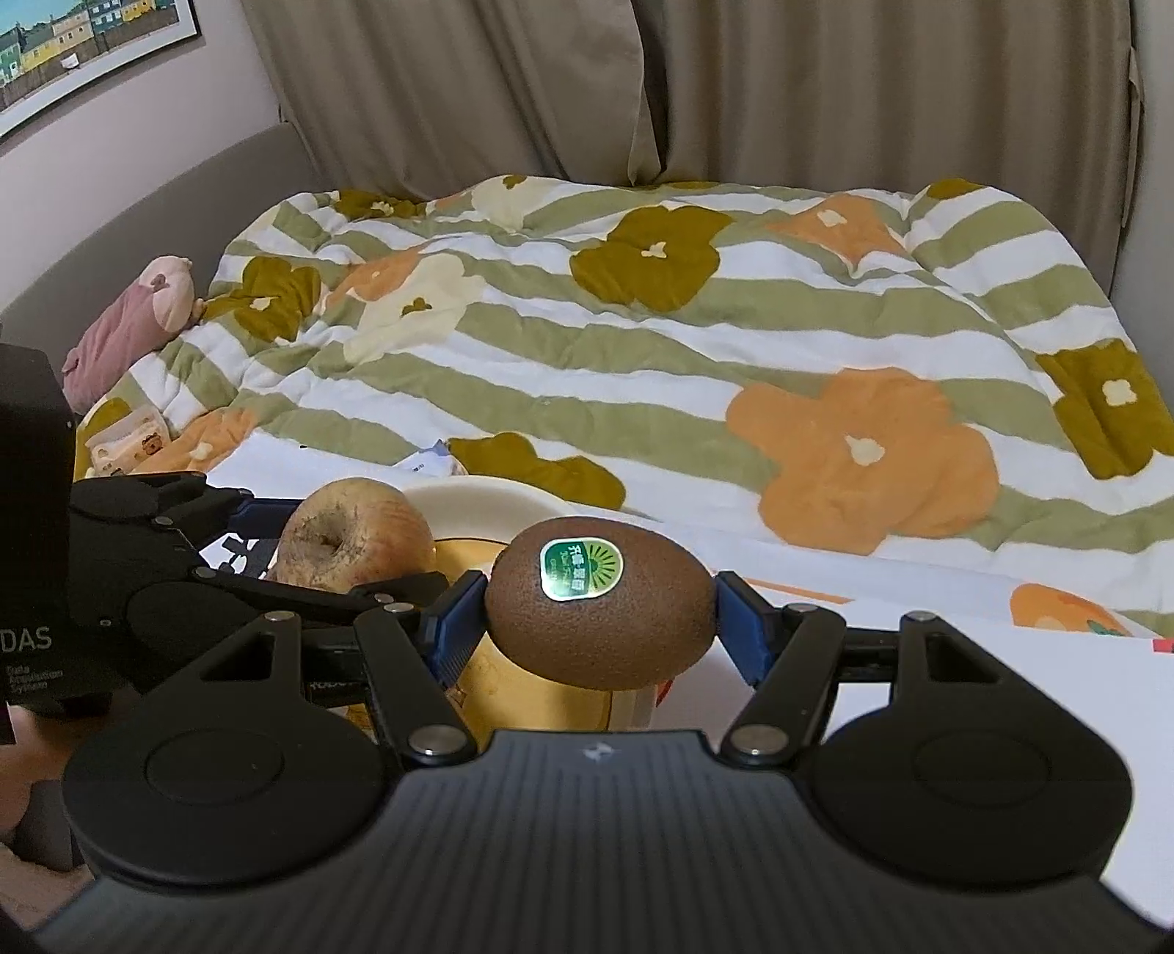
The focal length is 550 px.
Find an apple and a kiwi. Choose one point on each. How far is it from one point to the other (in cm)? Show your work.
Apple: pixel (356, 531), depth ≈ 20.1 cm
Kiwi: pixel (621, 624), depth ≈ 11.7 cm
Difference in the image plane ≈ 10.0 cm
Depth difference = 20.1 - 11.7 = 8.4 cm
Distance = sqrt(difference in the image plane^2 + depth difference^2) = sqrt(10.0^2 + 8.4^2) = 13.1 cm
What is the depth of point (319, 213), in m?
1.14
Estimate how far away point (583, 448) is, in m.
0.58
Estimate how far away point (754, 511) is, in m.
0.47
